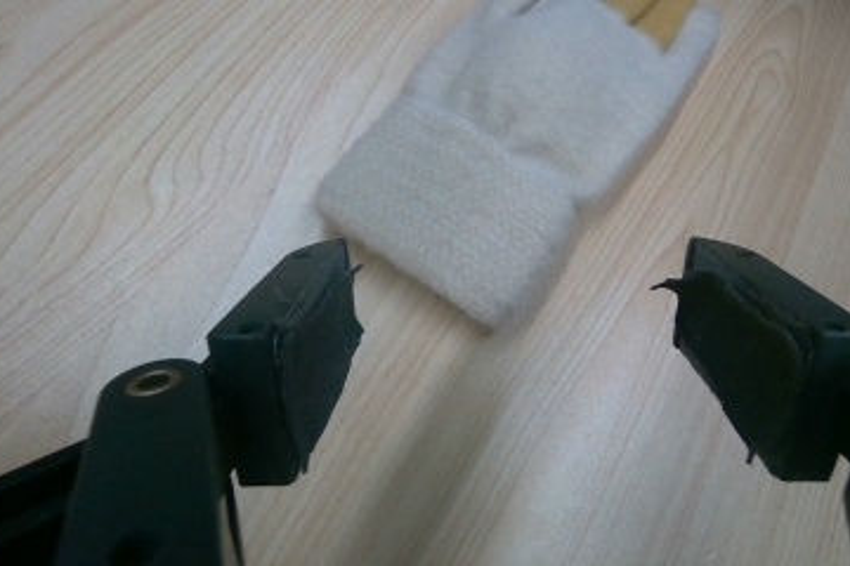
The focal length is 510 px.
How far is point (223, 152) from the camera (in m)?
0.17
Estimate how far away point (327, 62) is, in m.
0.19
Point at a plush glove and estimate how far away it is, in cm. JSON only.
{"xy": [513, 133], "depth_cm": 16.8}
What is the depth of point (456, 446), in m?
0.15
